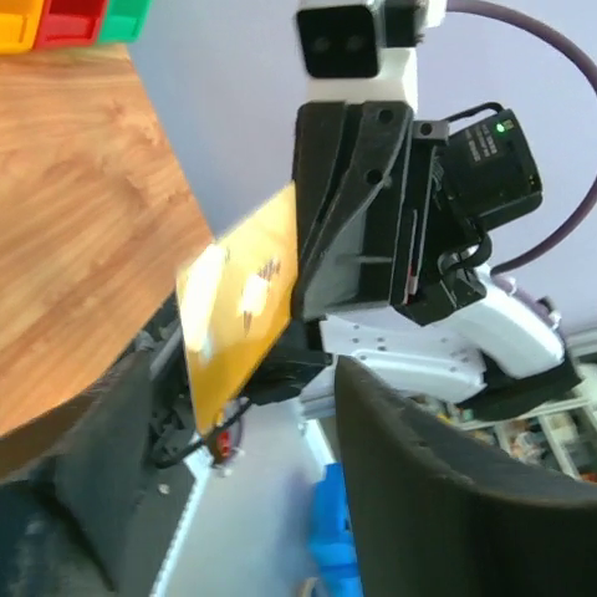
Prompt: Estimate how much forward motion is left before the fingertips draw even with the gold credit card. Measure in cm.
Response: 3.1 cm.

